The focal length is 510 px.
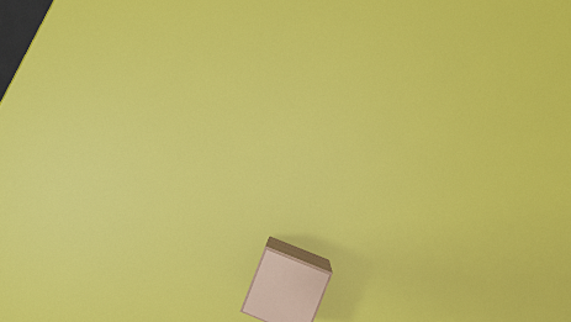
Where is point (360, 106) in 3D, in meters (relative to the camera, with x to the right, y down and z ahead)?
(0.032, -0.023, 0.225)

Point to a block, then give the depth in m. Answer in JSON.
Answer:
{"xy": [287, 288], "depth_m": 0.198}

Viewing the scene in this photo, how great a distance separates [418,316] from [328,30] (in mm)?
130

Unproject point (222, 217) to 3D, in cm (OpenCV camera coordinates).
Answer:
(-2.8, 2.5, 22.7)

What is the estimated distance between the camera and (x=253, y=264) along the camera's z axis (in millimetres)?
226

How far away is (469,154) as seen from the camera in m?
0.223

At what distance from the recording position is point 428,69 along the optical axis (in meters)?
0.224

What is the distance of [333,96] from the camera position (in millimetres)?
225

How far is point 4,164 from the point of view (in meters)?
0.230

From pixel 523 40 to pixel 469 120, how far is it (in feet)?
0.130

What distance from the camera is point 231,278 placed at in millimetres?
227

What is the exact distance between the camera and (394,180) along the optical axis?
22.4cm

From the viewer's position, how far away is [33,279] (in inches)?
9.05
